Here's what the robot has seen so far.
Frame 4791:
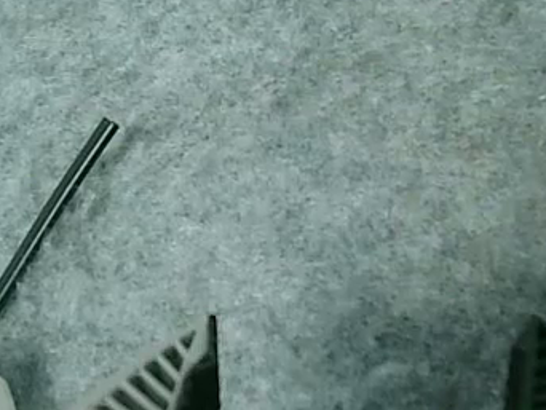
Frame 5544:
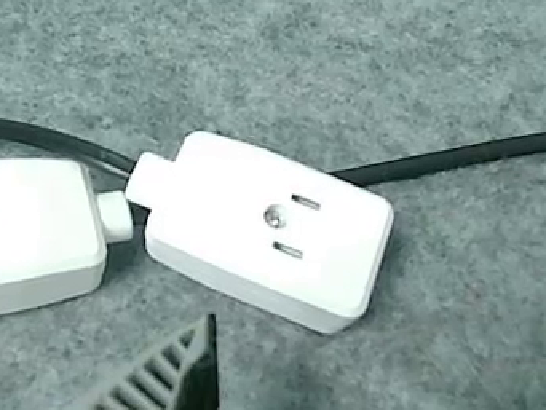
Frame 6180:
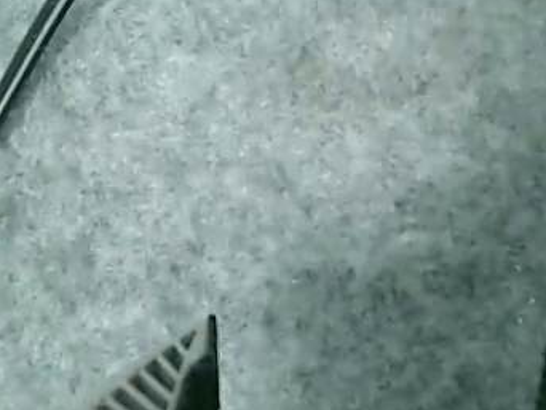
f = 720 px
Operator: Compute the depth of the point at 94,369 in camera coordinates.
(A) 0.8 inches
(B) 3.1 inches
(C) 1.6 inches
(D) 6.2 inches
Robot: D
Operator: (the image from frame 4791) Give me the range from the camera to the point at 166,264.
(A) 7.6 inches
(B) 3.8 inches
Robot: A
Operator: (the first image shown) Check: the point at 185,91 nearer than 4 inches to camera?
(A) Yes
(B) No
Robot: B
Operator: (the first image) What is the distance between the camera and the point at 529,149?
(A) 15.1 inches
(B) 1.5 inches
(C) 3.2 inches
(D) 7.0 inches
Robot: D
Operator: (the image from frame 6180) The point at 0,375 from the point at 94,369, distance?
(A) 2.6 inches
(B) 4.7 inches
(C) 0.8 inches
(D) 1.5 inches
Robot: C
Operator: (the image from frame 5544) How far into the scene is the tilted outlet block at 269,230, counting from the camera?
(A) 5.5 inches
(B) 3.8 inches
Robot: A
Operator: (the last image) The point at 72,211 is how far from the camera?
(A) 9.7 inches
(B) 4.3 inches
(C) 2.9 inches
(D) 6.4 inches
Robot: D
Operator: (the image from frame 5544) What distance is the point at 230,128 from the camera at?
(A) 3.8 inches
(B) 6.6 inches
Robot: B
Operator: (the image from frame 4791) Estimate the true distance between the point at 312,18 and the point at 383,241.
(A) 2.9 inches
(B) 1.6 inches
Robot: A
